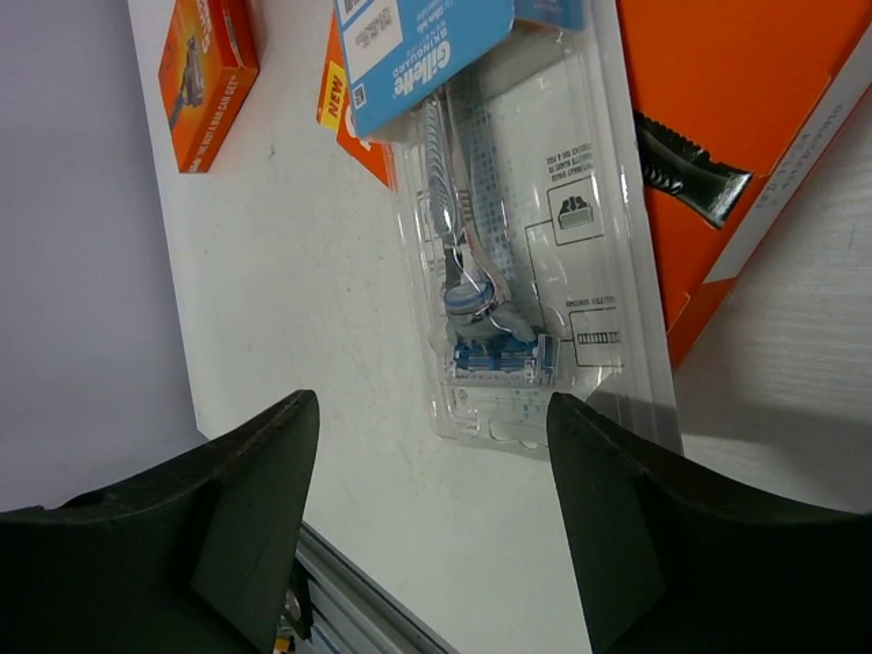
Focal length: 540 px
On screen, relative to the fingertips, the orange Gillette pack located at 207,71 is higher.
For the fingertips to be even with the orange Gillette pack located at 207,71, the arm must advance 0.301 m.
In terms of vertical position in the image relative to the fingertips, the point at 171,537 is further down.
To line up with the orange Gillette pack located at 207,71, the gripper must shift left.
